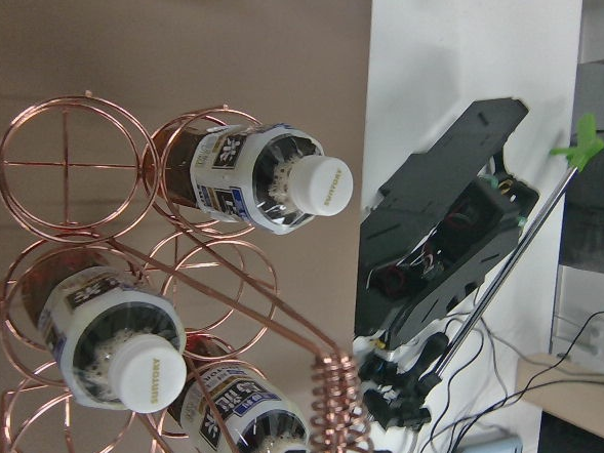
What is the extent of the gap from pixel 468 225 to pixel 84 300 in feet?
1.89

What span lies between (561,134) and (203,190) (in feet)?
3.25

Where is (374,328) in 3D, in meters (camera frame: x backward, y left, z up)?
(-0.662, -0.101, -0.142)

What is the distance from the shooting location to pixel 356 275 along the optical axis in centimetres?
63.7

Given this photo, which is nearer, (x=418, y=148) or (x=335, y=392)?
(x=335, y=392)

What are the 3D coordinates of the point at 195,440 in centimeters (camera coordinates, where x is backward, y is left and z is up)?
(-35.8, 8.0, -16.0)

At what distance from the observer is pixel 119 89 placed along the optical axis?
1.485 feet

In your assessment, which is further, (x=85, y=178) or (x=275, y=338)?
(x=275, y=338)

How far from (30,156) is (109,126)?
7.3 centimetres

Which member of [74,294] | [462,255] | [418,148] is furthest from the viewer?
[418,148]

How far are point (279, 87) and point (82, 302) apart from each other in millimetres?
351

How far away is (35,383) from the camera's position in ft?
1.46

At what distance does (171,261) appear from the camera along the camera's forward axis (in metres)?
0.50

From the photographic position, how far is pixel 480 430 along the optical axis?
1019 mm

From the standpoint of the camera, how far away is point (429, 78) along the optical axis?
2.661 ft

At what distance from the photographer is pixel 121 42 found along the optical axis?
0.45m

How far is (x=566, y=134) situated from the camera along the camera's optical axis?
41.99 inches

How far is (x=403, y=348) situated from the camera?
0.83 meters

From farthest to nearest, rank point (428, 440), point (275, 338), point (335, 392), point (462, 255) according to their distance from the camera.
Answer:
1. point (428, 440)
2. point (462, 255)
3. point (275, 338)
4. point (335, 392)

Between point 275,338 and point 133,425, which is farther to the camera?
point 275,338

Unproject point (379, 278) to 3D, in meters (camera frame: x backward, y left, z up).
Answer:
(-0.653, -0.107, -0.071)

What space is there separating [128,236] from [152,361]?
0.26 metres

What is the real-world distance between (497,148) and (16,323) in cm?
63.3
